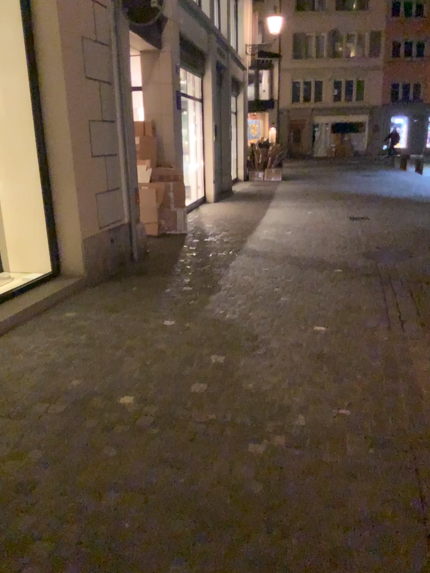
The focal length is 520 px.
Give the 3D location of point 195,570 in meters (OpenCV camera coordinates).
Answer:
(-0.07, 0.94, 1.72)

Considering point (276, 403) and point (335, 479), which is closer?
point (335, 479)

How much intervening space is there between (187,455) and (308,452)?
0.56 metres

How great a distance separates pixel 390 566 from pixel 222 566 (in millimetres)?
569

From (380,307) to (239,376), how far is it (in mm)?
1862

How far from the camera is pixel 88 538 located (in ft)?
6.11

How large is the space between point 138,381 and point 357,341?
161 cm

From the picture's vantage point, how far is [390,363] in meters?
3.35

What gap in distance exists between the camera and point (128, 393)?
2.96m

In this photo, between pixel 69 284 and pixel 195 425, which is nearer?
pixel 195 425

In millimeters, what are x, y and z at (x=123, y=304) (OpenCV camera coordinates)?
(-792, 157, 4513)

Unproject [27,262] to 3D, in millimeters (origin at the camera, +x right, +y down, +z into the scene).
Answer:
(-1761, -224, 4902)

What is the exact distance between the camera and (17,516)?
198 centimetres

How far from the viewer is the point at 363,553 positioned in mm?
1800

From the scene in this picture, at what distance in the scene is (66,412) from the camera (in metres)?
2.73

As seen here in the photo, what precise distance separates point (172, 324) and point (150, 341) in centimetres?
37

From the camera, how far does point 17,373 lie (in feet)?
10.5

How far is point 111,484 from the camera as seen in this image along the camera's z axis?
2167 mm

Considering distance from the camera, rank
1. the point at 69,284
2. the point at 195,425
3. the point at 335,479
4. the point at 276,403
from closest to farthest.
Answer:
the point at 335,479 → the point at 195,425 → the point at 276,403 → the point at 69,284

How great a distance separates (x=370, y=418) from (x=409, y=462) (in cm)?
38

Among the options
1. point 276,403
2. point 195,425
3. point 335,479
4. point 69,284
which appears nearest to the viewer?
point 335,479

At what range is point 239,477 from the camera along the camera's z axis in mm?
2218
